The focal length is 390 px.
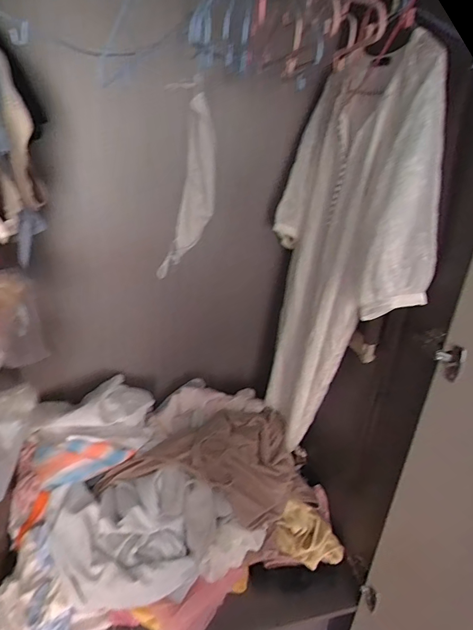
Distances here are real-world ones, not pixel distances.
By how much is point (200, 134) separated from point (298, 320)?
0.572m

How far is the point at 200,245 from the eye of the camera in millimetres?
1141

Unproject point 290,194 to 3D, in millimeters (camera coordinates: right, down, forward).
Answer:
(149, -334, 1089)

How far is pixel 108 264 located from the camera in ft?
3.675

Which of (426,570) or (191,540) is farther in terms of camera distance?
(191,540)

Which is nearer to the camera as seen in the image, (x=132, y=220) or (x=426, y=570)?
(x=426, y=570)

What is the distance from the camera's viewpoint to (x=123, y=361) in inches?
48.05

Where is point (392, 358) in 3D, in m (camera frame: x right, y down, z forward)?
(0.322, 0.090, 0.813)

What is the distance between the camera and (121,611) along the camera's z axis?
84.0 cm

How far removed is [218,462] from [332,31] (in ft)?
2.935

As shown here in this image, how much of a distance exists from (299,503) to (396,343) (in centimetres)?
52.0

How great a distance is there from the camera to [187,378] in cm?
127.0

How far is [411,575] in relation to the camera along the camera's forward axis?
76.8cm

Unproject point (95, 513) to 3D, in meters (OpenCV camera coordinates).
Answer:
(-0.317, 0.448, 0.889)

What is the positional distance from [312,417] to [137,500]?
18.54 inches

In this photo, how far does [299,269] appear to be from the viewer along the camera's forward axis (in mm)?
1045

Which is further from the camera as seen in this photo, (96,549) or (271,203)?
(271,203)

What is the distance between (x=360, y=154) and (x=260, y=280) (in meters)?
0.454

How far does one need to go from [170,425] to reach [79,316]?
0.411 meters

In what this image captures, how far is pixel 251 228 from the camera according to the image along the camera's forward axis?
1083mm

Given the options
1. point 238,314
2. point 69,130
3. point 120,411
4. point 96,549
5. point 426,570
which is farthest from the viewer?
point 238,314

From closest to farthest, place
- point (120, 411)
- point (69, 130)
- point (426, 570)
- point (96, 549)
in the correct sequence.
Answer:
point (426, 570) < point (96, 549) < point (69, 130) < point (120, 411)

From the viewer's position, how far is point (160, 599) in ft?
2.871
